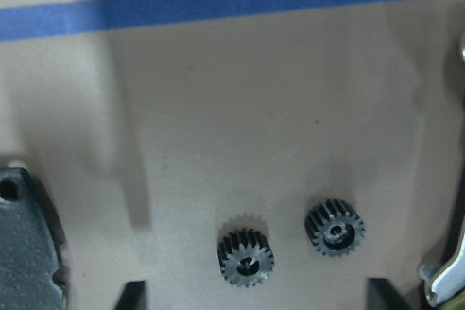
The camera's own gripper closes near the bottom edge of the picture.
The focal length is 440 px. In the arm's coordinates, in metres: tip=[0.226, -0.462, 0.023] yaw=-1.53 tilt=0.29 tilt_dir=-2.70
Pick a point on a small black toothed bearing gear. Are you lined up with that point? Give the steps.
Small black toothed bearing gear: pixel (335, 227)
Spot straight below the gripper: (247, 270)
Gap right in the image ≈ 0.035 m
Gap up in the image ≈ 0.017 m
Image right, in the arm's axes = (cos(yaw), sin(yaw)) = (cos(-1.53), sin(-1.53)) = (0.041, -0.999)
Image up, in the arm's axes = (-sin(yaw), cos(yaw)) = (0.999, 0.041)
Move = gap right × image right + gap up × image up = 0.035 × (0.041, -0.999) + 0.017 × (0.999, 0.041) = (0.018, -0.034) m
Target = tip + move = (0.226, -0.462) + (0.018, -0.034) = (0.244, -0.496) m
Length of the move = √(0.018² + (-0.034)²) = 0.038 m
Lined up (within 0.02 m)? 0.038 ≥ 0.02, so no
